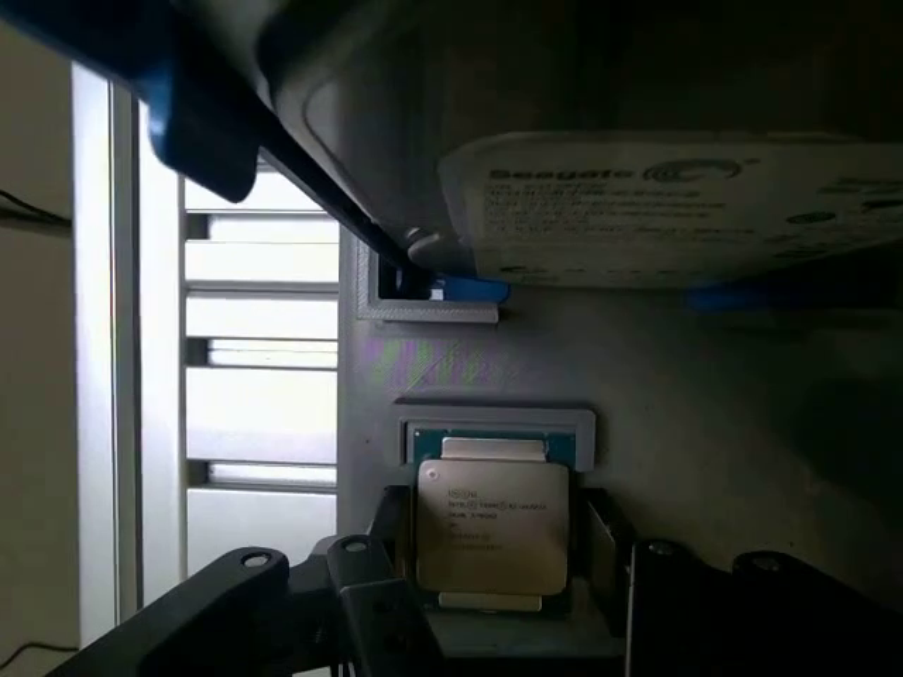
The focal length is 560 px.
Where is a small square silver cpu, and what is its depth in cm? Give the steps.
Location: (494, 522)
Endpoints: (491, 593), (493, 460)
Span in the image = sqrt((493 - 491)**2 + (593 - 460)**2) = 133 px
Real span ~ 3.5 cm
Depth = focal length * real span / span in the image = 560 * 3.5 / 133 = 14.7 cm
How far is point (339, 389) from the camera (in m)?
0.164
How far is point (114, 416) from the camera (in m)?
0.174
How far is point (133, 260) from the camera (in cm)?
17.5
